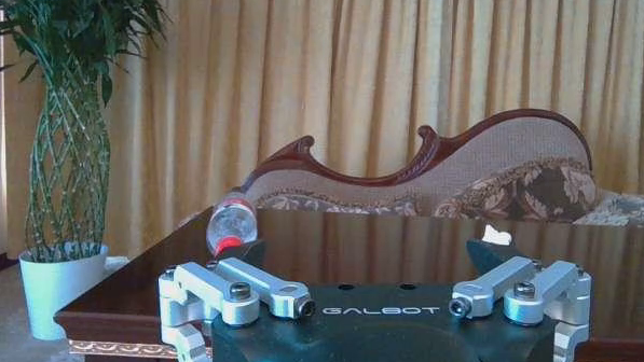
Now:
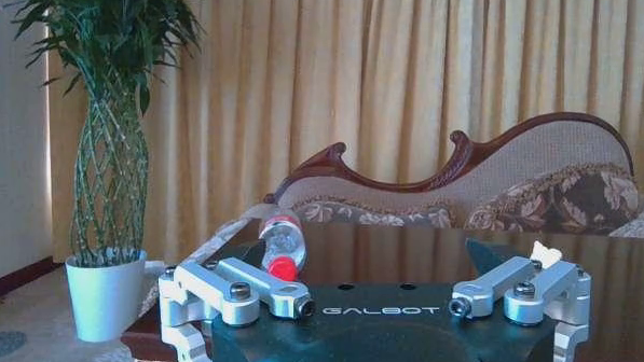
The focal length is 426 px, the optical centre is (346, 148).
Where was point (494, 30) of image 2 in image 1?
[463, 28]
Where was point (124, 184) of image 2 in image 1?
[84, 176]
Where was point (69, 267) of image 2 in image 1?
[24, 263]
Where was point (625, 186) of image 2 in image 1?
[583, 181]
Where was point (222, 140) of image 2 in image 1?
[189, 133]
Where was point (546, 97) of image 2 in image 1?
[512, 94]
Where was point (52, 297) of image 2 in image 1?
[6, 295]
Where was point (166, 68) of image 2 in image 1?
[130, 57]
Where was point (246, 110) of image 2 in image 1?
[214, 103]
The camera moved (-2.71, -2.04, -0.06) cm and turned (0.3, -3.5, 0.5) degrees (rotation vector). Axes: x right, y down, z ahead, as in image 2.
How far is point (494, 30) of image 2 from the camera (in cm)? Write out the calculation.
Match in image 1: (463, 28)
Lens distortion: small
With the camera's turn undone = (463, 28) rotated by (-0.3, 3.5, -0.5) degrees = (490, 27)
Shift in x = 490 − 494 = -4 px, too small to triangulate
Depth ≈ 246.3 cm
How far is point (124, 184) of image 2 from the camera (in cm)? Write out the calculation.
Match in image 1: (84, 176)
Lens distortion: small
With the camera's turn undone = (84, 176) rotated by (-0.3, 3.5, -0.5) degrees = (119, 179)
Shift in x = 119 − 124 = -5 px, too small to triangulate
Depth ≈ 195.1 cm
